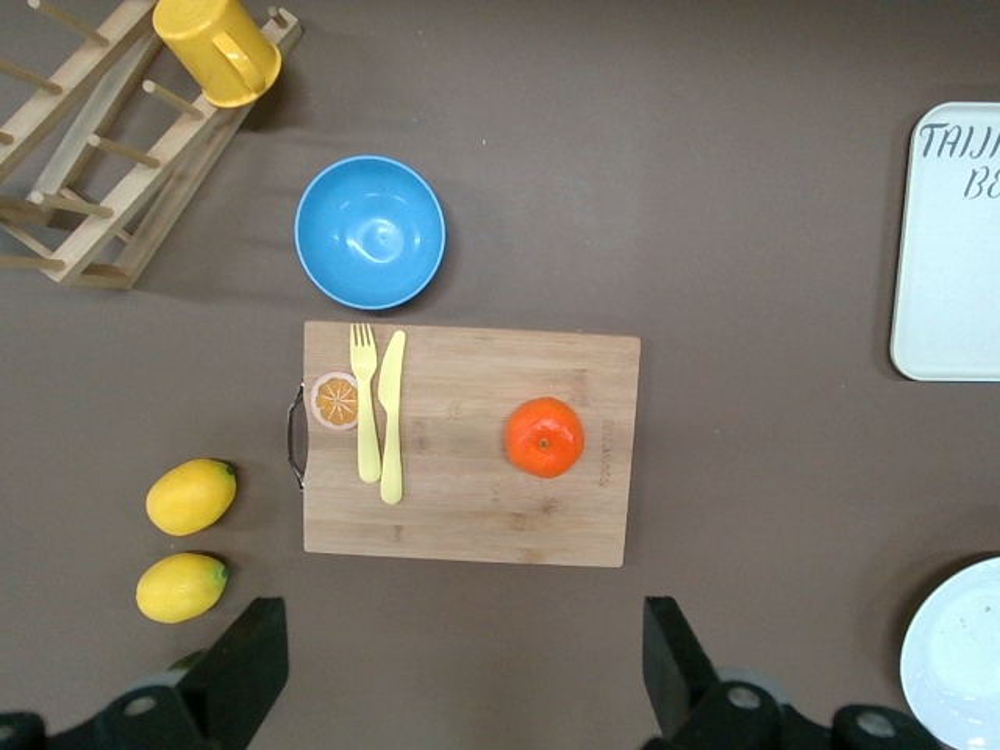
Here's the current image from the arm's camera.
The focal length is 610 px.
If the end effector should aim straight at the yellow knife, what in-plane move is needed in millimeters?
left 102, up 30

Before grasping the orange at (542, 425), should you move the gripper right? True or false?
true

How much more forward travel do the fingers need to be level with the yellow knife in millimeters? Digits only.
435

